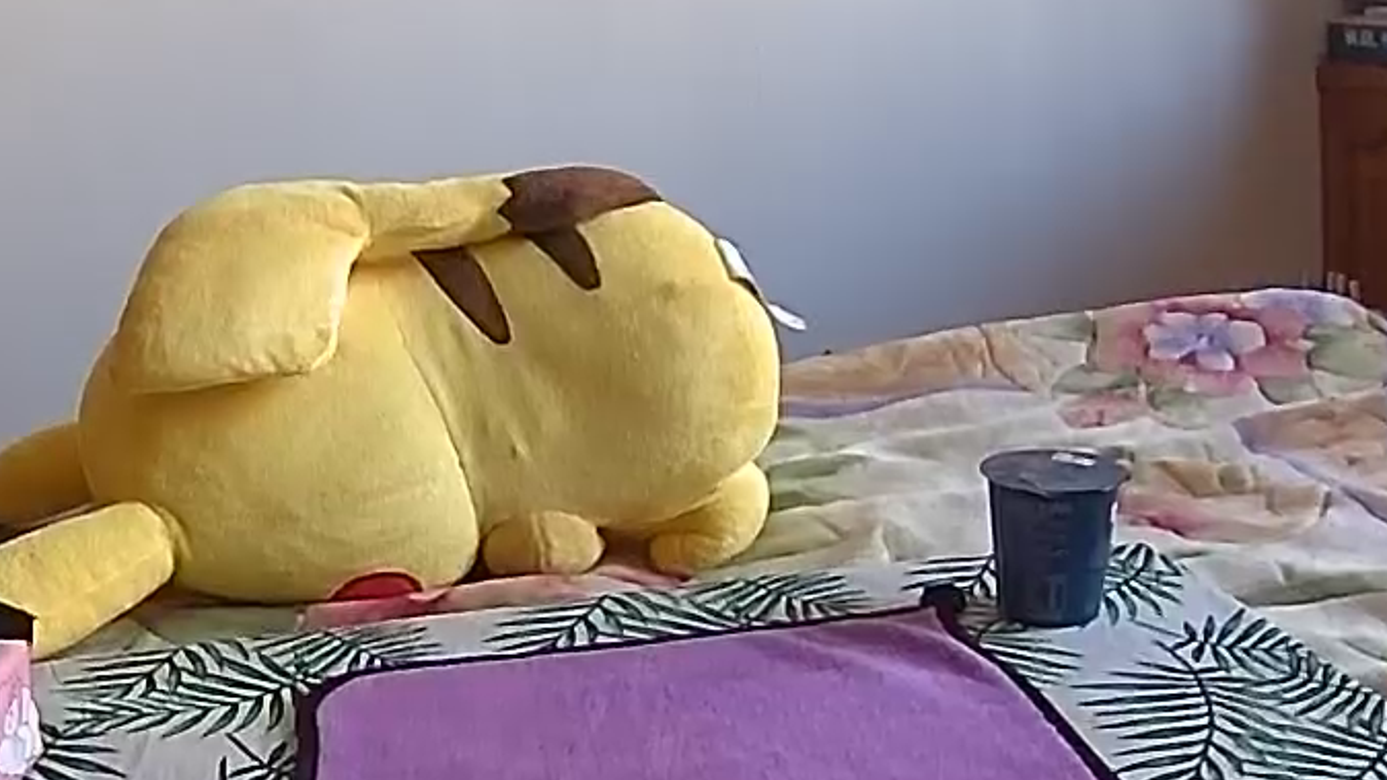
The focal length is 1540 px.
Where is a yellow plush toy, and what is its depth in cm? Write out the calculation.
Position in the image: (338, 383)
Edges: (327, 183), (376, 575)
Apparent span = sqrt((376 - 327)^2 + (575 - 183)^2) = 395 px
Real span: about 20.8 cm
Depth = focal length * real span / apparent span = 1540 * 20.8 / 395 = 81.1 cm
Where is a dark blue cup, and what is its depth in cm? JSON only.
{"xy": [1058, 494], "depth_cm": 61.2}
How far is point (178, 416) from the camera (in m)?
0.747
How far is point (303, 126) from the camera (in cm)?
168.9
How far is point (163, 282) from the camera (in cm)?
74.2
